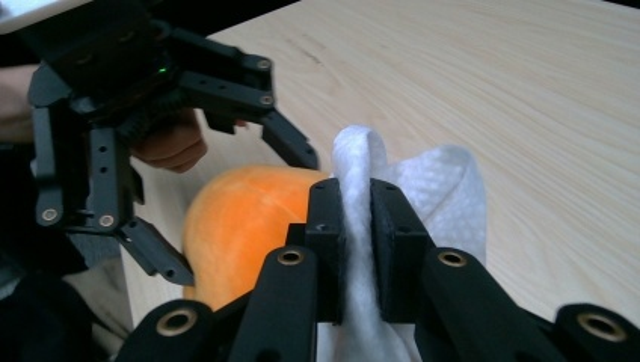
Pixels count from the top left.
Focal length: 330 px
The z-distance from the camera to the white textured wet wipe at <363, 227> is 0.089 meters.
Out of the point at <625, 26> and the point at <479, 165>, closest to the camera is the point at <479, 165>.
As the crow flies, the point at <479, 165> to the white textured wet wipe at <363, 227> is 0.209 meters.
The estimated distance from the point at <118, 159> to the point at <133, 44> is 0.052 meters.
The additional distance from the camera to the point at <322, 118>, beyond the point at <372, 279>, is 0.249 meters.
Seen from the camera, the point at <133, 44> lies at a depth of 0.146 meters.
The point at <118, 159> lies at roughly 0.148 meters from the camera.
